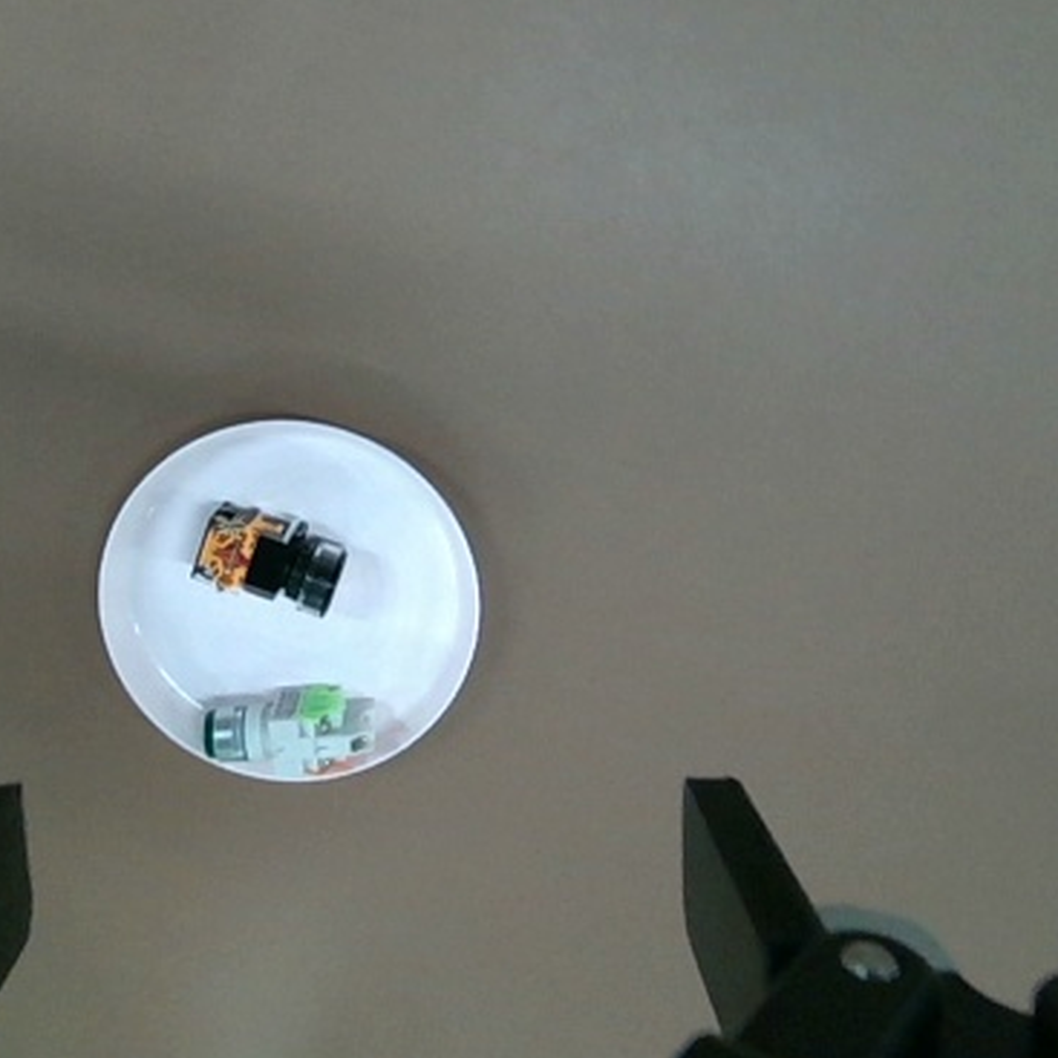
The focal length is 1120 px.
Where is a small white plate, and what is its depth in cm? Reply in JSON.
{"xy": [194, 644], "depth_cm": 55.4}
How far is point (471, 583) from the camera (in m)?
0.54
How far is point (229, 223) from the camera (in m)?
0.52
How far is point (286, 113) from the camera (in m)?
0.51
